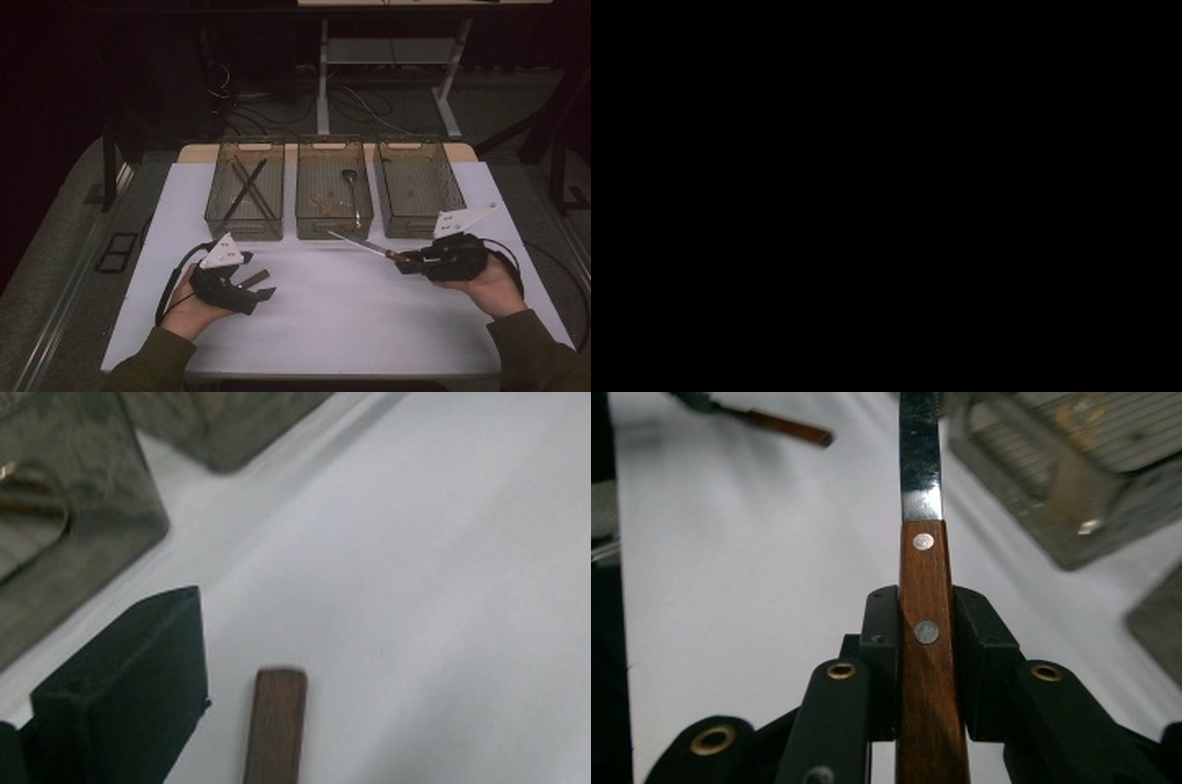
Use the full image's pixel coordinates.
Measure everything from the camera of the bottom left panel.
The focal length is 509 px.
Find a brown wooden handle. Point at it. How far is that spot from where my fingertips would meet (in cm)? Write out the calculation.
Where the fingertips would meet: at (400, 614), depth ≈ 11.4 cm
Brown wooden handle: at (272, 762), depth ≈ 14.9 cm
Forward = object depth - fingertip depth = 14.9 - 11.4 = 3.5 cm
Right of the fingertips ≈ -3.5 cm
Down from the fingertips ≈ 4.6 cm
Total distance = √(forward² + right² + down²) = √(3.5² + (-3.5)² + 4.6²) = 6.8 cm
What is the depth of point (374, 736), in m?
0.161
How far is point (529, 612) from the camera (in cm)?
18.8
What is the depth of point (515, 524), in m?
0.213
